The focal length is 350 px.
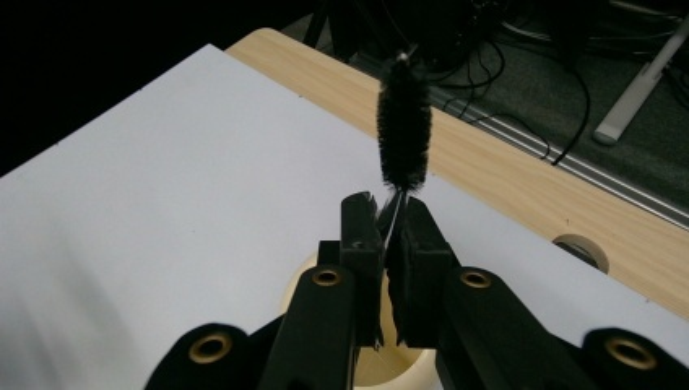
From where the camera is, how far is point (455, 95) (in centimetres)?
135.9

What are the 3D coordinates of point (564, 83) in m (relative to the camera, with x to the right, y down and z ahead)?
(0.830, -0.418, 1.319)

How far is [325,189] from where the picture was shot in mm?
364

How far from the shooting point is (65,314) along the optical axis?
327 millimetres

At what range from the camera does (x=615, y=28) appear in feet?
4.631

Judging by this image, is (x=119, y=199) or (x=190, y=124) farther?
(x=190, y=124)

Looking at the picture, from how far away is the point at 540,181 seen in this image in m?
0.366

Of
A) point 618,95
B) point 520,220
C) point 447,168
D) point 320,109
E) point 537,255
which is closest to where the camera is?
point 537,255

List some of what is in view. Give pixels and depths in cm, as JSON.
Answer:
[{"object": "holder", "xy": [390, 369], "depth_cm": 25.8}, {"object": "black bottle brush", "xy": [402, 129], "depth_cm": 8.1}]

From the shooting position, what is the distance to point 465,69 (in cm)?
142.9

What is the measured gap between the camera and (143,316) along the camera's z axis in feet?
1.039

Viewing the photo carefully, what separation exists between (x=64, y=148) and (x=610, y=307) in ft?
1.986

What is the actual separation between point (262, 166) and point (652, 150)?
4.317 ft

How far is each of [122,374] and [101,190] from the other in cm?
21.1

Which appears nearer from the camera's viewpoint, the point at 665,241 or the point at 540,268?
the point at 540,268

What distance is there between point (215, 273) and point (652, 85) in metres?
1.533

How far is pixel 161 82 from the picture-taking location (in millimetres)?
492

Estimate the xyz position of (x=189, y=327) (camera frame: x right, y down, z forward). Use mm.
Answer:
(-135, 115, 306)
